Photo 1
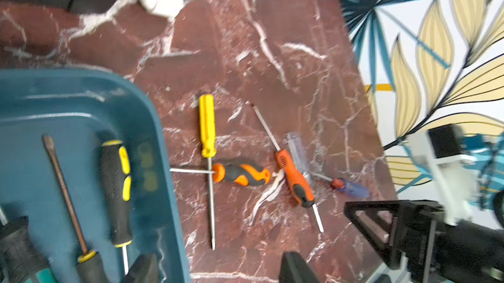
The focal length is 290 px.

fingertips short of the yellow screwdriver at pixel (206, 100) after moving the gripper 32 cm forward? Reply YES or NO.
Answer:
NO
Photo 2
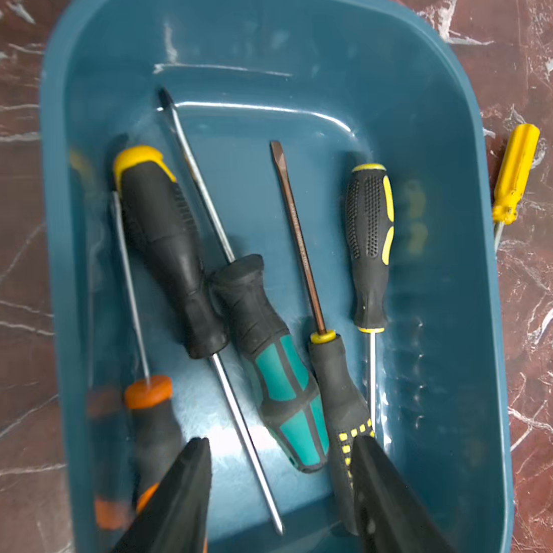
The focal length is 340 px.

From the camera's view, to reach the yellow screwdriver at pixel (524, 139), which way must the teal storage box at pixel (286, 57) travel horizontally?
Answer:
right
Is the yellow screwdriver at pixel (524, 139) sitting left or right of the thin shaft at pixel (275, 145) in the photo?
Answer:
right
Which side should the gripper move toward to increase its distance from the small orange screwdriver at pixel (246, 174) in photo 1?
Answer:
left
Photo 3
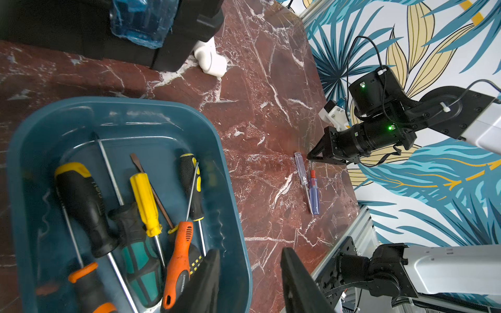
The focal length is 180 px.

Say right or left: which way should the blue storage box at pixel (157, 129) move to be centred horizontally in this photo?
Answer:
right
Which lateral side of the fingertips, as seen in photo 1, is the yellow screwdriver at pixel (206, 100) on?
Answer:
left
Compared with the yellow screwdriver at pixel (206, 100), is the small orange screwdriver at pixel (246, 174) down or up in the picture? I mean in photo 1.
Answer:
down
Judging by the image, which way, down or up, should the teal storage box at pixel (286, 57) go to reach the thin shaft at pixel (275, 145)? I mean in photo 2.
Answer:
down
